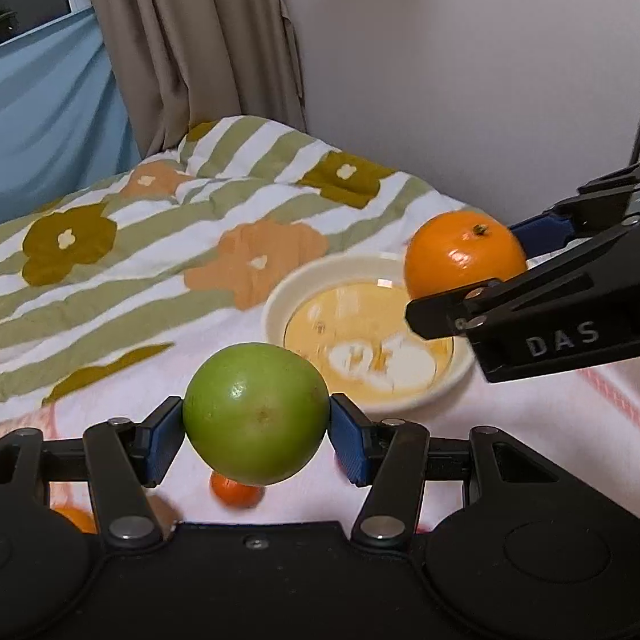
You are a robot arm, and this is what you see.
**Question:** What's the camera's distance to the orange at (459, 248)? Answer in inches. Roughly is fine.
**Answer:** The orange at (459, 248) sits about 7 inches away.

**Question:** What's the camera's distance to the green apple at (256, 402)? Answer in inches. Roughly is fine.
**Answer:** The green apple at (256, 402) sits about 5 inches away.

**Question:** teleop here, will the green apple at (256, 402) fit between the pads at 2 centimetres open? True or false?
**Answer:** False

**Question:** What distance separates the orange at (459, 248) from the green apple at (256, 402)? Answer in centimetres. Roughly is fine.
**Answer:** About 11 centimetres.

